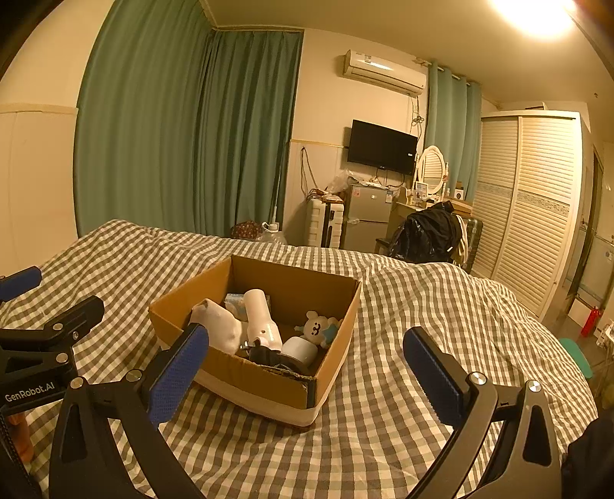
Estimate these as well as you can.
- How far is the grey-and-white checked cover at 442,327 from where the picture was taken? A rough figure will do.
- It's 32 centimeters away.
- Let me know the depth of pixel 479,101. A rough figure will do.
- I'd say 196 centimeters.
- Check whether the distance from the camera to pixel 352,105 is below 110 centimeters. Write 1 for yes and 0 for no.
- 0
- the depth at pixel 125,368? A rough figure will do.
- About 23 centimeters.
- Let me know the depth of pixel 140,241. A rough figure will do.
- The camera is 43 centimeters from pixel 140,241.
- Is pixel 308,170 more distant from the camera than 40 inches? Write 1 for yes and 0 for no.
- 1
